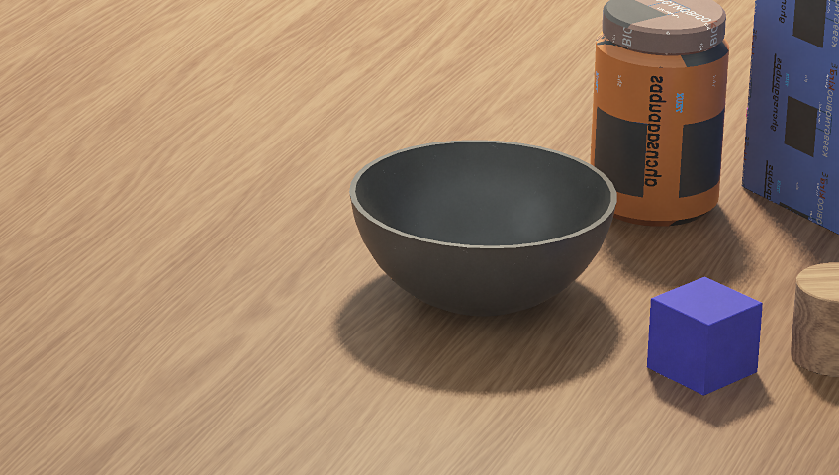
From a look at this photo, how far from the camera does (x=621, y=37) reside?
1.503 meters

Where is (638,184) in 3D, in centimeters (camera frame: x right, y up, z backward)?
(11.8, 2.9, -152.7)

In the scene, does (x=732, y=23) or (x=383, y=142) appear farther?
(x=732, y=23)

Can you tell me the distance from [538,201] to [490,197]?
27 millimetres

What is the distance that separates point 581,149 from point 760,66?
132 mm

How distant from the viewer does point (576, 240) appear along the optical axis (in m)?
1.397

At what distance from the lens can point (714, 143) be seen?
1.531 meters

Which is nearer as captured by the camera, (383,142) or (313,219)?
(313,219)

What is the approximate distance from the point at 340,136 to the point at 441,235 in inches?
6.83

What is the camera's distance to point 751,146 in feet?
5.172

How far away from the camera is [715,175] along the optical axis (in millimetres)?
1543

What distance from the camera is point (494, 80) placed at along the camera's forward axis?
173.2cm

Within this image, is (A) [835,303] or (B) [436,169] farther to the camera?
(B) [436,169]

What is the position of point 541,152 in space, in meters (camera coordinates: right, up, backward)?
(0.064, 0.045, -1.493)

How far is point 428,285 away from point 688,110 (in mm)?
196

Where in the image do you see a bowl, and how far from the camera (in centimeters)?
[482, 213], 150.2 centimeters

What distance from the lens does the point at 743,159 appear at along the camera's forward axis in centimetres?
162.8

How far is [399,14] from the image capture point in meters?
1.835
